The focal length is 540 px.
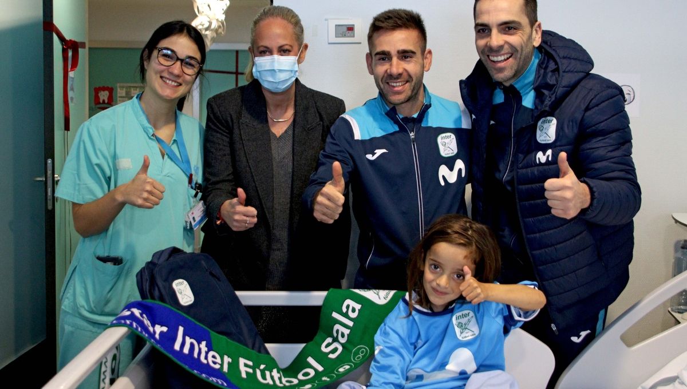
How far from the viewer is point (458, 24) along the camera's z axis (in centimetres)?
278

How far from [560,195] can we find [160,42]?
1548 mm

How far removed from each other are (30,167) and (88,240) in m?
2.13

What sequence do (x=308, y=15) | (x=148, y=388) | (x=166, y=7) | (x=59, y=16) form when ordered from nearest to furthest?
1. (x=148, y=388)
2. (x=308, y=15)
3. (x=59, y=16)
4. (x=166, y=7)

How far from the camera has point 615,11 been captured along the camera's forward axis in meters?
2.74

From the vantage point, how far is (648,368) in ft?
6.68

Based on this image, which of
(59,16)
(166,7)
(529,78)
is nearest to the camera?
(529,78)

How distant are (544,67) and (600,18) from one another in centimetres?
108

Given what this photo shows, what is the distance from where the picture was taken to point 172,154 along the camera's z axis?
2092mm

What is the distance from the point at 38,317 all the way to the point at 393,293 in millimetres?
3021

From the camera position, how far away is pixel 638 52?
276cm

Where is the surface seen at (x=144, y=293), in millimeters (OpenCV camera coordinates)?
(-649, 324, 1769)

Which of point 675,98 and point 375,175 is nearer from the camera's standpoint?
point 375,175

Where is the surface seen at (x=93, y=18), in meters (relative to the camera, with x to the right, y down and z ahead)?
(-2.99, -2.11, 6.48)

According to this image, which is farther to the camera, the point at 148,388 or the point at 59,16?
the point at 59,16

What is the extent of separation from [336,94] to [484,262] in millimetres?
1356

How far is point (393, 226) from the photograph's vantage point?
2.03 m

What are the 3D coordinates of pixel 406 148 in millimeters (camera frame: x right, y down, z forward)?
(241, -177, 2082)

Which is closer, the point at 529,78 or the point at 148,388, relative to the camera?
the point at 148,388

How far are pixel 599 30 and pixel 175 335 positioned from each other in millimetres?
2469

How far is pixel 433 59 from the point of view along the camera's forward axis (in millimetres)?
2811

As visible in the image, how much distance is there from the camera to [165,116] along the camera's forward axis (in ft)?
7.06

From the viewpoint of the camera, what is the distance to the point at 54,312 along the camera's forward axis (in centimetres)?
319
